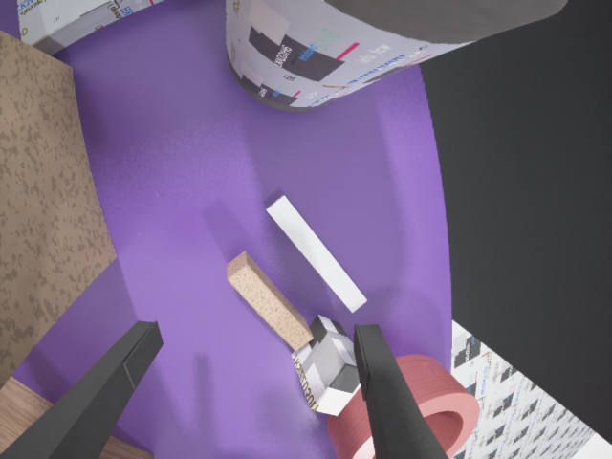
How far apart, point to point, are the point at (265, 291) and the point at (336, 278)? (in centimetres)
4.7 cm

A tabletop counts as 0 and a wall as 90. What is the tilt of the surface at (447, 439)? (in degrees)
90 deg

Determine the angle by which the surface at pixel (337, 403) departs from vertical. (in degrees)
90 deg

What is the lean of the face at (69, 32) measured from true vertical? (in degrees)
0 deg

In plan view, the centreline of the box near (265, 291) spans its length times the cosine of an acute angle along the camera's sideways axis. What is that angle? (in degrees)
54 deg

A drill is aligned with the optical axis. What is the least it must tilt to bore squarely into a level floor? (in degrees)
19 deg

